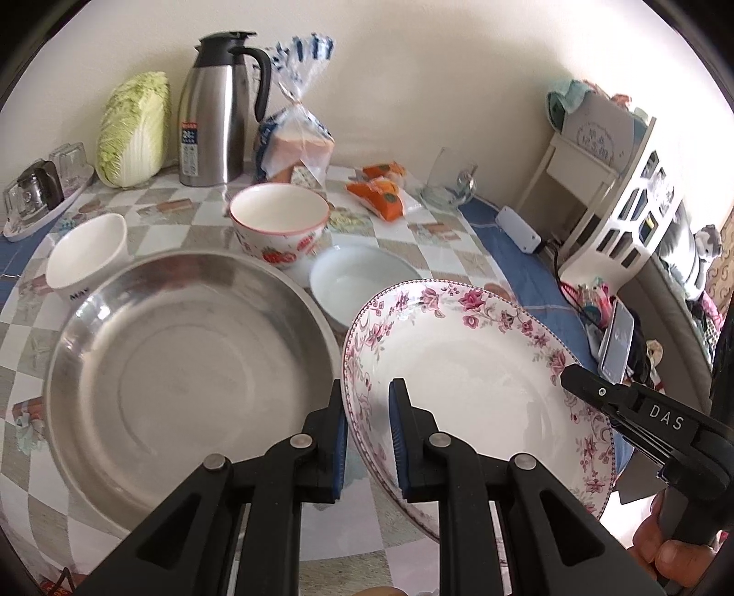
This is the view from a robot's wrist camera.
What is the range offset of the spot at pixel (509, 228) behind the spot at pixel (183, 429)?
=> about 0.404 m
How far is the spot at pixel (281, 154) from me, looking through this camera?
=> about 0.366 m
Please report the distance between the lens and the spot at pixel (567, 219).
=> about 0.730 m
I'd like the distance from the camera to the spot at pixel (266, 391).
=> about 0.192 m
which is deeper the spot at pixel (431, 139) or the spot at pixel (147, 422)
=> the spot at pixel (431, 139)
